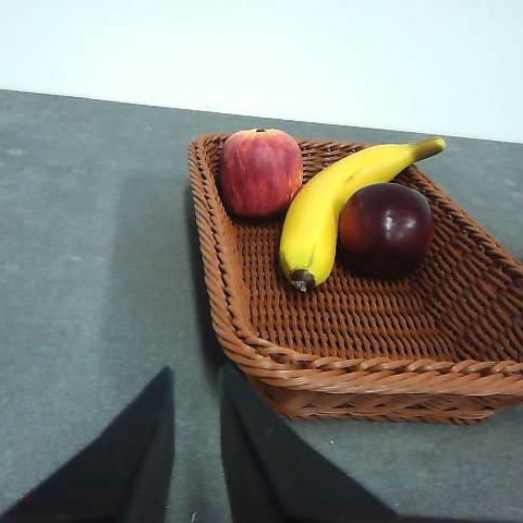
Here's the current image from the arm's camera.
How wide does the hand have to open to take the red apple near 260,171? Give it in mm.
66 mm
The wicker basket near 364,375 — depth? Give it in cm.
20.7 cm
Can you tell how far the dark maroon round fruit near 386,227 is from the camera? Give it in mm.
334 mm
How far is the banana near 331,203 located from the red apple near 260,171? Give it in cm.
5.8 cm
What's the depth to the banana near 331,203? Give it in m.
0.368 m
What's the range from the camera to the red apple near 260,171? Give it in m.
0.378 m
